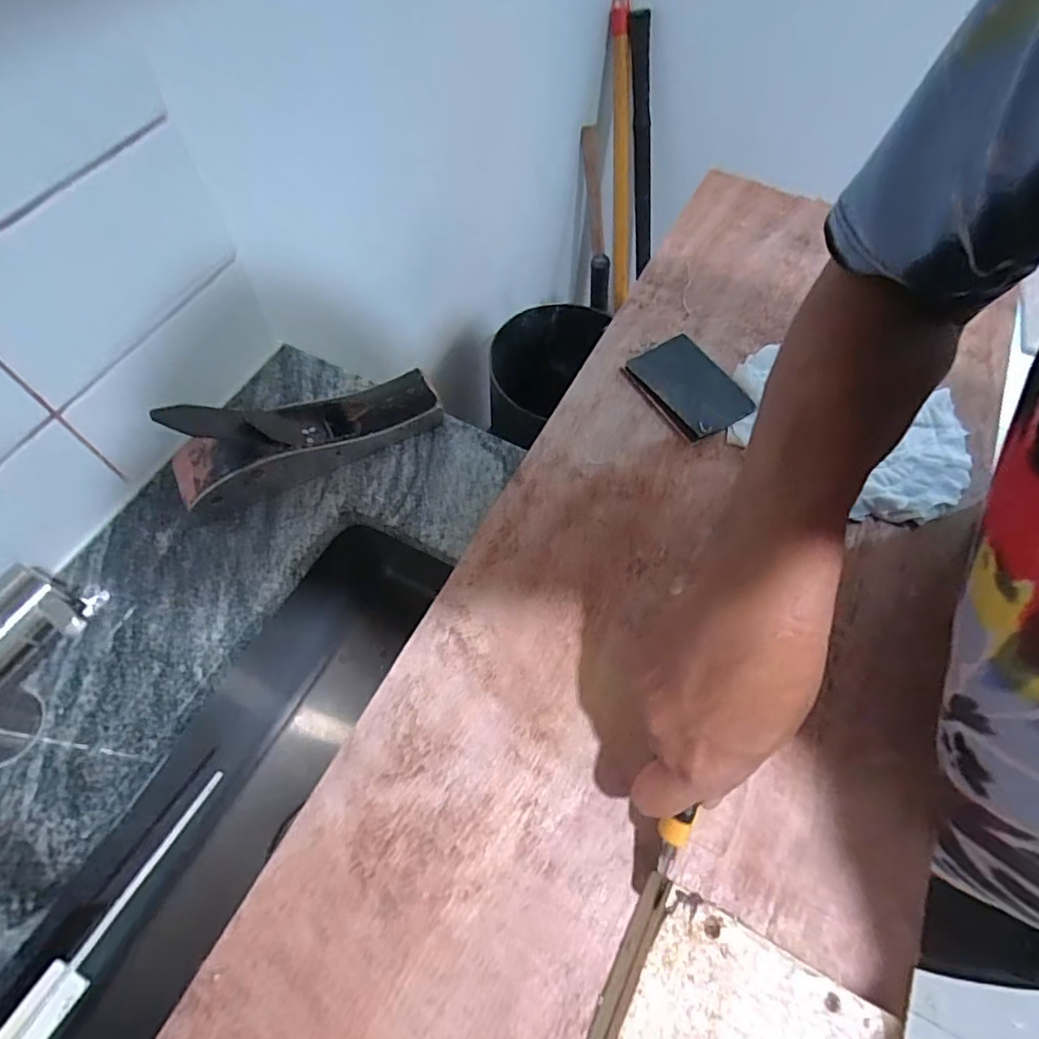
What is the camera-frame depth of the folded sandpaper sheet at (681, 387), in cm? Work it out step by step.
Edges: (651, 347), (728, 428)
Real size across the view ≈ 9.4 cm
Size in the image = √((728 - 651)² + (428 - 347)²) = 112 px
Focal length ≈ 570 px
Distance = focal length × real size / size in the image = 570 × 9.4 / 112 = 47.8 cm
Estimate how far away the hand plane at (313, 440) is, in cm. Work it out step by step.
Edges: (171, 463), (441, 423)
Real size across the view ≈ 20.7 cm
Size in the image = √((441 - 171)² + (463 - 423)²) = 273 px
Distance = focal length × real size / size in the image = 570 × 20.7 / 273 = 43.2 cm
